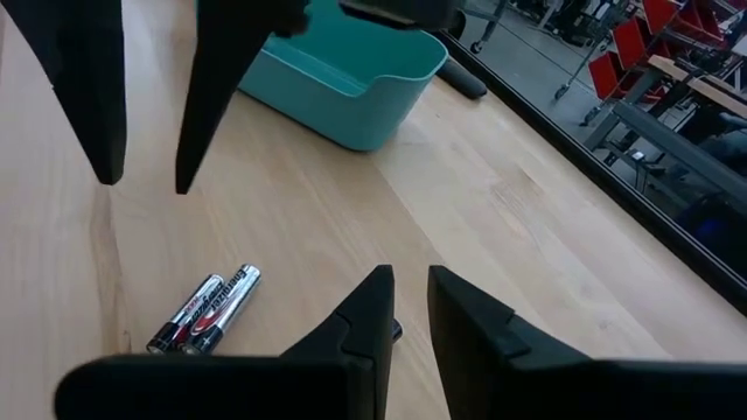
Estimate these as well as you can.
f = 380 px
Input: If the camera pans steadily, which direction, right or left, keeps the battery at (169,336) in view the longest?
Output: left
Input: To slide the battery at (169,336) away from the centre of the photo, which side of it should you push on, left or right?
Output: right
